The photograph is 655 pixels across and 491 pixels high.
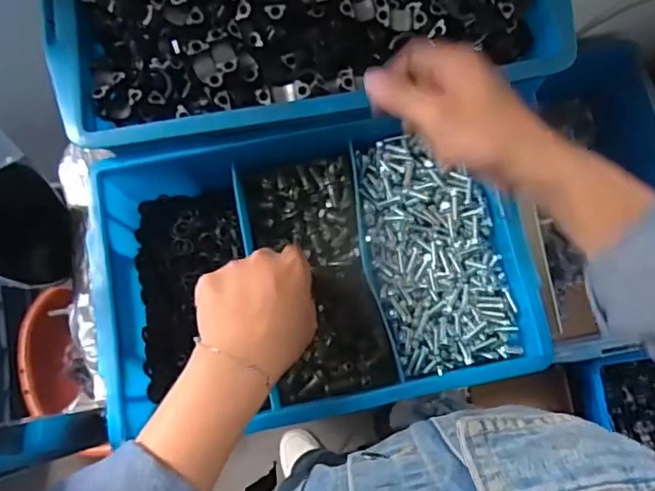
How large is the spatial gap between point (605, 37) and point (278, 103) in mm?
1004

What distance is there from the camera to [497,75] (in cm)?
33.7

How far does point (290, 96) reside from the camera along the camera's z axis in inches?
18.04

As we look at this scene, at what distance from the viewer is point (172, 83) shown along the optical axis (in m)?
0.472

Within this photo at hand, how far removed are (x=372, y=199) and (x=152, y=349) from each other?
0.234 metres

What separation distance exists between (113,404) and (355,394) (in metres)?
0.184

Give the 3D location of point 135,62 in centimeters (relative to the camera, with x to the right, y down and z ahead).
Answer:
(-16.3, -15.6, 47.7)

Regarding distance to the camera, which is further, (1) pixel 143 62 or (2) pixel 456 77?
(1) pixel 143 62

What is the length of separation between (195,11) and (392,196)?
0.227 metres

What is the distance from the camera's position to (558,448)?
8.86 inches

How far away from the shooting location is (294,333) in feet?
1.249

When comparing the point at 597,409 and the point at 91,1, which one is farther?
the point at 597,409

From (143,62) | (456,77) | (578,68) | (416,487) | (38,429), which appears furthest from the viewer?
(578,68)

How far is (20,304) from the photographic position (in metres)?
1.401

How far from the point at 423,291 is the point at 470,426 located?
0.228 meters

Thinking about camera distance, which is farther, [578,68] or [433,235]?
[578,68]

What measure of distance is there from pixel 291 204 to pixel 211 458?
0.237 meters

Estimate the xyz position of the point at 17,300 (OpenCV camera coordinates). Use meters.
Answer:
(-0.759, 0.135, 1.393)

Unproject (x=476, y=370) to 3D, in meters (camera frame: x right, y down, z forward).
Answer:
(0.121, 0.101, 0.438)

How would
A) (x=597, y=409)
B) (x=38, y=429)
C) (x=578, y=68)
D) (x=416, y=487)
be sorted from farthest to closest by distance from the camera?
(x=578, y=68) → (x=597, y=409) → (x=38, y=429) → (x=416, y=487)

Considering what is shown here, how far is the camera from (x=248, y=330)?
36.5cm

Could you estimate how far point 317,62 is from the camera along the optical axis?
46.9 centimetres

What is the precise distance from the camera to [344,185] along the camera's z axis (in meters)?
0.494
